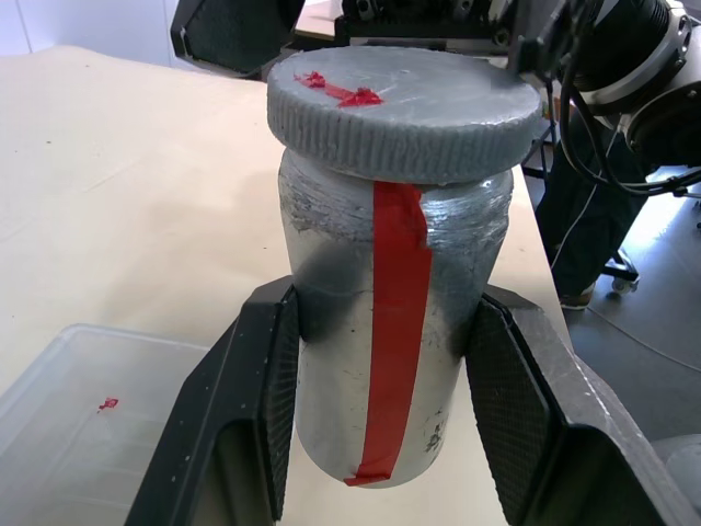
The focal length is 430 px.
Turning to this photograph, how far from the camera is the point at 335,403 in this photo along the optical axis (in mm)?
91

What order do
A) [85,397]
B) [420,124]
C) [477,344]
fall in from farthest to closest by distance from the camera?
[85,397], [477,344], [420,124]

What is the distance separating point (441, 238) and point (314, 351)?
0.037m

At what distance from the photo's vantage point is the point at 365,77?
7.5 centimetres

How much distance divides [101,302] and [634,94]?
0.333 m

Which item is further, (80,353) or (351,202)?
(80,353)

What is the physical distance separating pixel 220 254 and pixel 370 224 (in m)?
0.241

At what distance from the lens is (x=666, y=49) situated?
0.237 meters

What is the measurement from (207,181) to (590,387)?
36.1cm

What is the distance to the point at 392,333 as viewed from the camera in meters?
0.077

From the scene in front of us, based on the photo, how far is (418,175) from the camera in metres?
0.062

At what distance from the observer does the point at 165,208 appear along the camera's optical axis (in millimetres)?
333

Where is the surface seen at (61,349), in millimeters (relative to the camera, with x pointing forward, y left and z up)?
(207, 139, -41)

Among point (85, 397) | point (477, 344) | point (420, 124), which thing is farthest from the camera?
point (85, 397)

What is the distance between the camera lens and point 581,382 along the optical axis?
62 millimetres

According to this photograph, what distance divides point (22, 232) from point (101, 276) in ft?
0.272

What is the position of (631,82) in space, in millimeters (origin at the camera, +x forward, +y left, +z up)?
(251, -164, 106)

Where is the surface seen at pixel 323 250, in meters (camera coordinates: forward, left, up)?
(0.072, 0.004, 0.002)

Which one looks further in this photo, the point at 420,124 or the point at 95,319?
the point at 95,319

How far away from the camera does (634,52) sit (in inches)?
9.34

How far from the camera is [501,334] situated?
2.95 inches

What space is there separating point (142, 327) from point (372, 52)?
0.193 m

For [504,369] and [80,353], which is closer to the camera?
[504,369]
